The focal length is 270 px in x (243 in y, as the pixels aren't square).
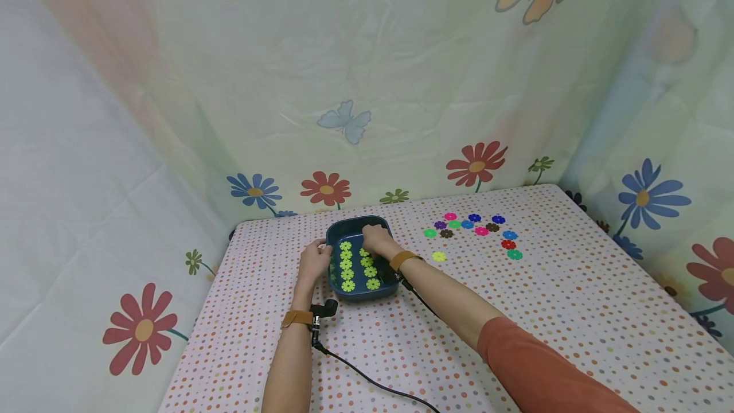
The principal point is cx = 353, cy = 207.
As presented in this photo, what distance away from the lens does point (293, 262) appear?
2.480 feet

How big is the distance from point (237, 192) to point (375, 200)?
0.42 meters

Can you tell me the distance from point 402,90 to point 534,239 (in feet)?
1.67

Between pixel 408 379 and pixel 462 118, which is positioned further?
pixel 462 118

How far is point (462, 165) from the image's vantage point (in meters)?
0.75

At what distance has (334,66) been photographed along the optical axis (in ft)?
1.78

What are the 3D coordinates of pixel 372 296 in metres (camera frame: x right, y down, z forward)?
(0.045, 0.228, 0.629)

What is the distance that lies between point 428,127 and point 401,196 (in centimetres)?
26.0

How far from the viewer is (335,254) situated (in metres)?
0.74

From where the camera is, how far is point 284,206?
880 millimetres

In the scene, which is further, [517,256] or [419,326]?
[517,256]

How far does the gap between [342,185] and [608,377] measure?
0.69m

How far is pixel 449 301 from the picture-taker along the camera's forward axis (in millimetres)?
415

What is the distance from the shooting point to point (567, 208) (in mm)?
733

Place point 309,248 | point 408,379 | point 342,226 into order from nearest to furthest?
point 408,379 < point 309,248 < point 342,226

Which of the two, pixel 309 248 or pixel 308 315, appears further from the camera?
pixel 309 248

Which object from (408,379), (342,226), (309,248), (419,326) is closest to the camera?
(408,379)

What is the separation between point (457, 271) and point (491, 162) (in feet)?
1.15

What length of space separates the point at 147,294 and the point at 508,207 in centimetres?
90.3

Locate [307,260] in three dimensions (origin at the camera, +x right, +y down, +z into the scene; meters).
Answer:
(-0.099, 0.130, 0.601)

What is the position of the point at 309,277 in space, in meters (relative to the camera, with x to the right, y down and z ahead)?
(-0.089, 0.161, 0.564)

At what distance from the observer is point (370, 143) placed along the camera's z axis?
2.266 ft

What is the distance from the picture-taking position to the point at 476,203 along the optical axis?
31.59 inches
